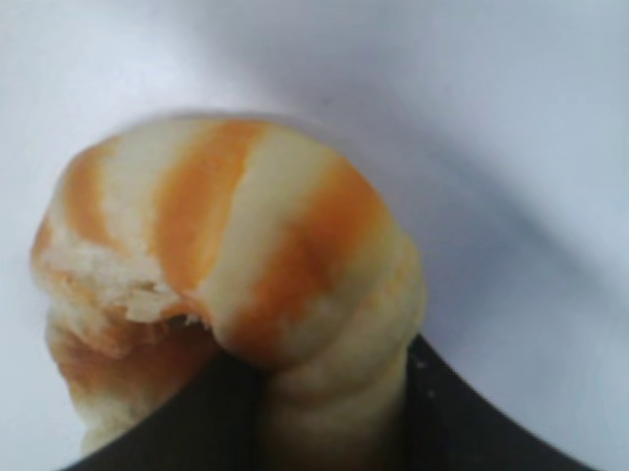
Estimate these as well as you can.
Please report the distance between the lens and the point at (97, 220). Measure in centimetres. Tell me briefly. In this image, the depth of the point at (97, 220) is roughly 9 centimetres.
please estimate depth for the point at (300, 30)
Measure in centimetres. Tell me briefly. Measured from the camera, the point at (300, 30) is 10 centimetres away.
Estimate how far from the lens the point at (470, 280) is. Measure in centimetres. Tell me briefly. The depth of the point at (470, 280) is 12 centimetres.
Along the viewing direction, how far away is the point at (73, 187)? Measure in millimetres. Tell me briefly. Looking through the camera, the point at (73, 187) is about 96 millimetres away.
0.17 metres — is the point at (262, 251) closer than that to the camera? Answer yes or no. yes
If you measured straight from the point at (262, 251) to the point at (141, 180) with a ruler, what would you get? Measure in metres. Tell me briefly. The 3D distance between the point at (262, 251) and the point at (141, 180) comes to 0.03 metres.
